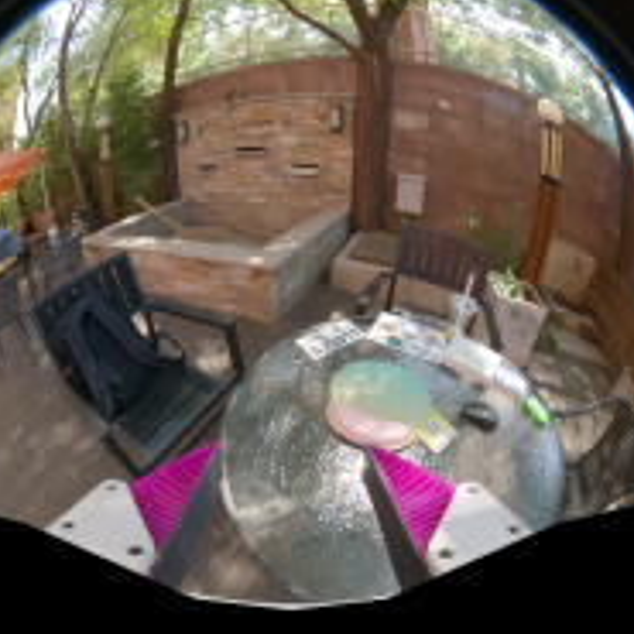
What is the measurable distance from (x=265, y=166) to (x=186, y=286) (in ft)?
6.829

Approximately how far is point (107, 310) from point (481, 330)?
6.970ft

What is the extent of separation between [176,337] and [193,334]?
128 mm

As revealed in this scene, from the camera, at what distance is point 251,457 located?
0.483 meters

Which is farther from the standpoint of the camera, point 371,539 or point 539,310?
point 539,310

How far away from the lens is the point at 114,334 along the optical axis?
0.889 m

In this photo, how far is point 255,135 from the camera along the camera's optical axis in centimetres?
321.1

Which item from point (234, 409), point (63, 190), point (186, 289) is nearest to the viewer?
point (234, 409)

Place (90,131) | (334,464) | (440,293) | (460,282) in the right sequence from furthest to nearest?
(90,131)
(440,293)
(460,282)
(334,464)

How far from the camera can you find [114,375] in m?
0.854

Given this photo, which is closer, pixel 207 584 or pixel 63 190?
pixel 207 584

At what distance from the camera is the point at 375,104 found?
2498 mm

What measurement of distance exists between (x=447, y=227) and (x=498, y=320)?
1.887 m

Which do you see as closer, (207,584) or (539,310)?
(207,584)

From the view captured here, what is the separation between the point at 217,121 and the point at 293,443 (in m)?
4.127

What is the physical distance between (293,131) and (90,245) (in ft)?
8.614

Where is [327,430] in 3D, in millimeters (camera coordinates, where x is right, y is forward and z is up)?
(22, 547, -215)

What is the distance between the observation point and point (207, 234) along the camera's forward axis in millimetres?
3806

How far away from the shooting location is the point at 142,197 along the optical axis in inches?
139.93

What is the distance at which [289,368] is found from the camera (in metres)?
0.684

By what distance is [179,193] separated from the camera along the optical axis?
402.1cm

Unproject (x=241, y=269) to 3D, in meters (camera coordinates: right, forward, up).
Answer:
(-0.508, 1.985, 0.333)

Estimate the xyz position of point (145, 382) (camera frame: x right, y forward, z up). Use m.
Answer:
(-0.636, 0.969, -0.236)
